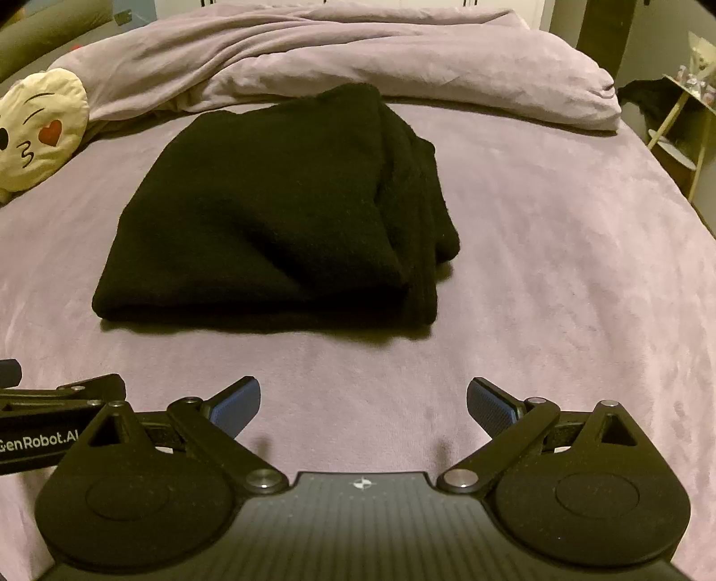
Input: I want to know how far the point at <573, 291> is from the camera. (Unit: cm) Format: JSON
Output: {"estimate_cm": 24.6}
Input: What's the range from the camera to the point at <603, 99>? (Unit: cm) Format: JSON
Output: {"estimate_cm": 41.6}
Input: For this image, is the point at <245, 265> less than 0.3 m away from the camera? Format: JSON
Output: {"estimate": true}
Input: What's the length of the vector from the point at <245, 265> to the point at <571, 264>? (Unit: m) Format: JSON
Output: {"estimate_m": 0.275}
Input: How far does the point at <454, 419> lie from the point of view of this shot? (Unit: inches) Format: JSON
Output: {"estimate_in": 7.2}
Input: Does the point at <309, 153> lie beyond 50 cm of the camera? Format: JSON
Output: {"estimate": false}
